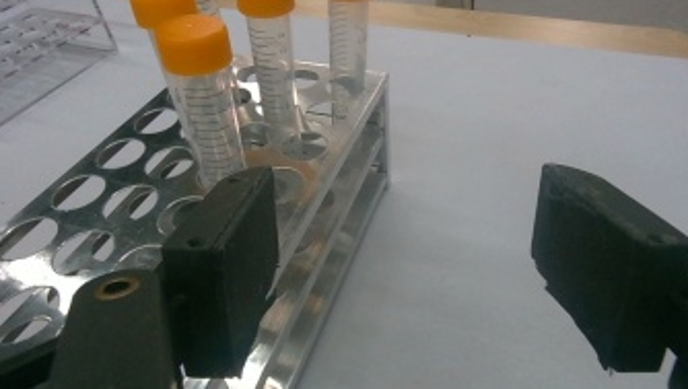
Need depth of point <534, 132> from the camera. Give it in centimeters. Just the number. 29.1
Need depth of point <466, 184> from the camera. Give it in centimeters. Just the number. 26.3
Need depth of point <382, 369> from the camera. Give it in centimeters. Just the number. 19.1
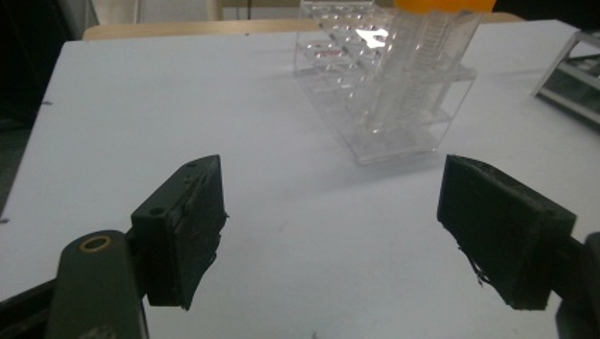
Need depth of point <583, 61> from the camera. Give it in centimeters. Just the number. 31.1
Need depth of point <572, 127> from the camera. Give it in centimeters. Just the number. 31.5
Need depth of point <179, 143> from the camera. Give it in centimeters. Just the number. 23.8
